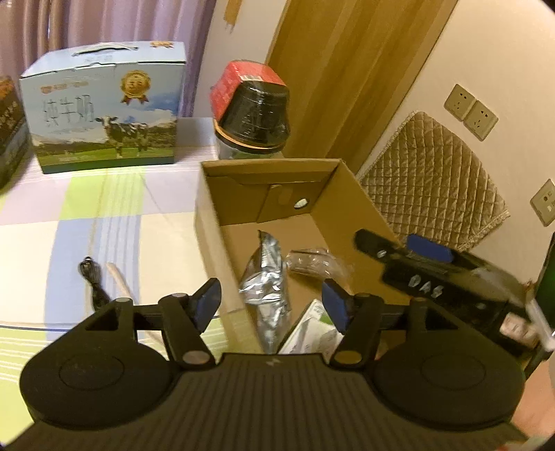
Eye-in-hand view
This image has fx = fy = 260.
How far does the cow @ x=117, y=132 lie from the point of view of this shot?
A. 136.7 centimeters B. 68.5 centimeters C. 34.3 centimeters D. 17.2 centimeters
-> C
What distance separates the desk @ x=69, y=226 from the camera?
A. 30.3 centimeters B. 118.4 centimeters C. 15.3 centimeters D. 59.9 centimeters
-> A
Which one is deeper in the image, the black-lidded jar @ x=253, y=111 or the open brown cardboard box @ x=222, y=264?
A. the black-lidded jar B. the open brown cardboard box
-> A
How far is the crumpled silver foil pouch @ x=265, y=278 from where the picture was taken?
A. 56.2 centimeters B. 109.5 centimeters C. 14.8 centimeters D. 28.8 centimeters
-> D
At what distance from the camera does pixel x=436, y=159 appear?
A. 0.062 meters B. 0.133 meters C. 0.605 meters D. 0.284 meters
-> C
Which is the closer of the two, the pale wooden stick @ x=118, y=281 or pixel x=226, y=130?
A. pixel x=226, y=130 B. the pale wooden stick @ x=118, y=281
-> B
